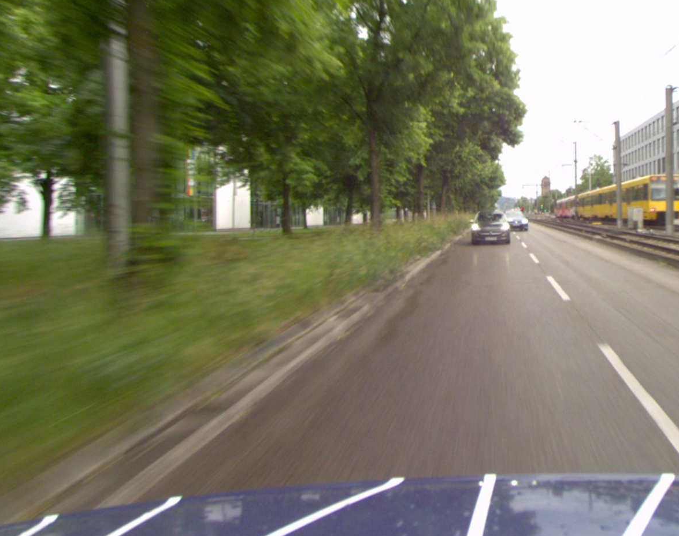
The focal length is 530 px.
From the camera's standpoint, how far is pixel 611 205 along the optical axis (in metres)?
43.2

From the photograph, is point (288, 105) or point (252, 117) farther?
point (252, 117)

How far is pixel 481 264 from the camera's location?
14.8 m

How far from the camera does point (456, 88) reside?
50.4 feet

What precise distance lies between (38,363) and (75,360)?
20 centimetres

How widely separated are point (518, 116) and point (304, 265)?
17.5 m

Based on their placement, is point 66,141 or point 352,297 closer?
point 352,297

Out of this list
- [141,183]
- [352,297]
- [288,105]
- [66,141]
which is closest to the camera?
[141,183]

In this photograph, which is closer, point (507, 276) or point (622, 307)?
point (622, 307)

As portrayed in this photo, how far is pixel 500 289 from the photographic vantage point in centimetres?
1051

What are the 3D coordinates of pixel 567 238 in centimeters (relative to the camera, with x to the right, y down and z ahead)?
(1122, -134, 2398)

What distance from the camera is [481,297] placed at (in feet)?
31.5

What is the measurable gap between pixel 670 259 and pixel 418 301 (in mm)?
7675

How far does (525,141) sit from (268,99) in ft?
47.8

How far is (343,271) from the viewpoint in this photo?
8.41 metres

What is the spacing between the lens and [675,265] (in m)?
10.8

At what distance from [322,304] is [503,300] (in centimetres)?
328

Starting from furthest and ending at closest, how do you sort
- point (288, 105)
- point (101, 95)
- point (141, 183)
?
1. point (288, 105)
2. point (101, 95)
3. point (141, 183)

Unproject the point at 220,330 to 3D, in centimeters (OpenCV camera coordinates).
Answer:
(-102, 57, 570)

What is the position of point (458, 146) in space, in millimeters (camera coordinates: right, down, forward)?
(6624, -6636, 27982)

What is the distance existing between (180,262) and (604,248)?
53.1 ft

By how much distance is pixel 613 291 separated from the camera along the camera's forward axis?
9.07 m

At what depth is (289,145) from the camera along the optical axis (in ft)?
57.9
